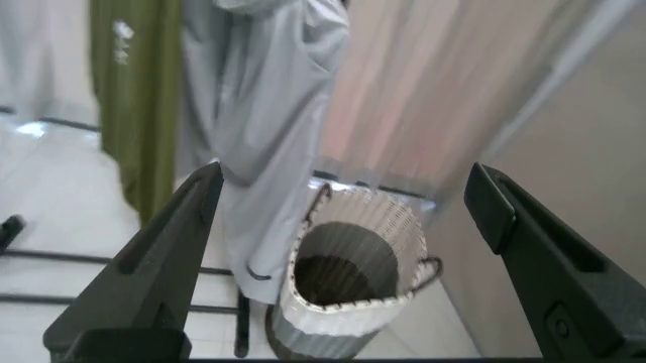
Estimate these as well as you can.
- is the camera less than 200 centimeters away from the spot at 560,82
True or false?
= true
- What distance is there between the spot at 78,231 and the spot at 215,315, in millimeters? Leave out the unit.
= 544
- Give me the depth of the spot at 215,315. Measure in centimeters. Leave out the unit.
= 102
